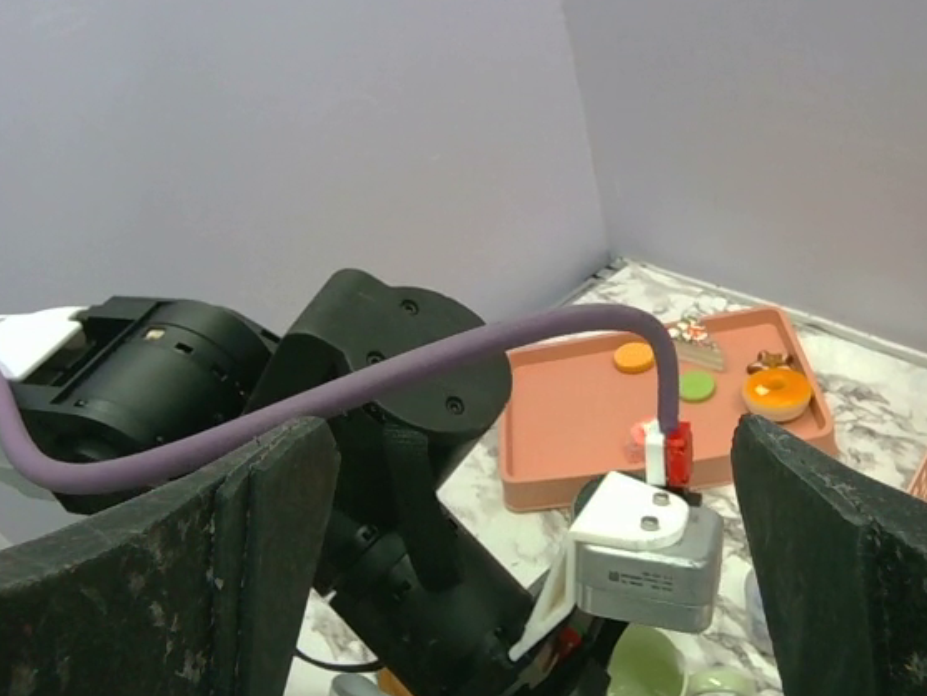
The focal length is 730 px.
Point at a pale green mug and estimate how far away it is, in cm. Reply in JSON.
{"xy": [656, 688], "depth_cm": 52.9}
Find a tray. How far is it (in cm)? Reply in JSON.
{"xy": [578, 405], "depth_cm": 82.0}
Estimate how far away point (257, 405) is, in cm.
22.8
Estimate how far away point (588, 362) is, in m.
0.879
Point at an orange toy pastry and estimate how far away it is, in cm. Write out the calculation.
Position in the image: (778, 385)
Opposite edges: (743, 394), (811, 394)
Apparent span = 811 − 743 = 68 px
Physical span ≈ 6.7 cm
Depth = focal length × physical span / apparent span = 730 × 6.7 / 68 = 71.9 cm
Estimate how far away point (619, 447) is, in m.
0.756
